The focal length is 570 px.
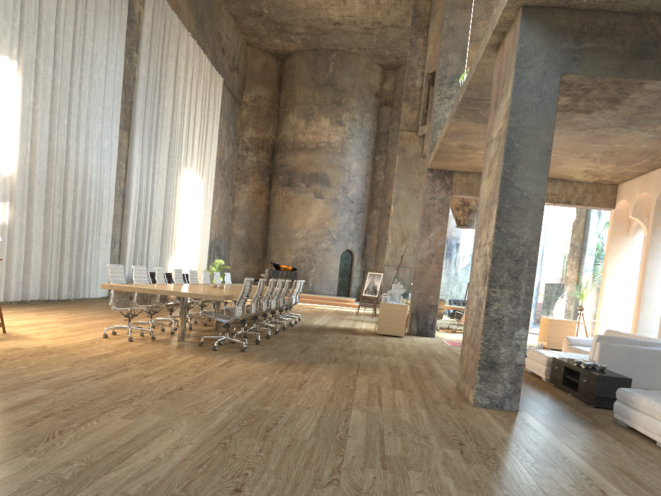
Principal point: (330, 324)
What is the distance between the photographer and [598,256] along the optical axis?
92.5 ft

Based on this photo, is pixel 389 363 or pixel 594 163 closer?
pixel 389 363

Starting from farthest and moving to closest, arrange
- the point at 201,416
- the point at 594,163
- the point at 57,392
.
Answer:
the point at 594,163 > the point at 57,392 > the point at 201,416

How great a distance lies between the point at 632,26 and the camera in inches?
208

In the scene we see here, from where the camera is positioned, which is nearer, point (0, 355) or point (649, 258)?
point (0, 355)

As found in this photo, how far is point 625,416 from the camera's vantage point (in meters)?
5.34

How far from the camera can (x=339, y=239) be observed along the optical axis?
2694cm

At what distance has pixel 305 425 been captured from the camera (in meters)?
4.29

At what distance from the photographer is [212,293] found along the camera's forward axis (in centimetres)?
774

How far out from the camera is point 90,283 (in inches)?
545

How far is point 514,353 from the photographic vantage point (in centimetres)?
558

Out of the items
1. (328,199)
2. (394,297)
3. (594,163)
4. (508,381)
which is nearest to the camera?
(508,381)

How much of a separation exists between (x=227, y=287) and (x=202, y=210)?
1173cm

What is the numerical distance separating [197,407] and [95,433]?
1010mm

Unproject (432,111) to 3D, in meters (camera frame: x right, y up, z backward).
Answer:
(2.39, 5.00, -13.31)

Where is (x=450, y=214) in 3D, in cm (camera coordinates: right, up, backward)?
(553, 511, -2622)

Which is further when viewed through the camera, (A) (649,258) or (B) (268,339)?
(A) (649,258)

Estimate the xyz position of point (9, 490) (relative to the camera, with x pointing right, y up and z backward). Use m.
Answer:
(-1.48, -0.76, -2.62)

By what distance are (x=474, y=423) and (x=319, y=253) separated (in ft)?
73.3

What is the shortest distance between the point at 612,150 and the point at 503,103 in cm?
539

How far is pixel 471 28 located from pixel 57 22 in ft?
34.8

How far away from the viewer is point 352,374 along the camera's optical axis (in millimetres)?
6871

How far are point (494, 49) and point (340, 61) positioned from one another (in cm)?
2173
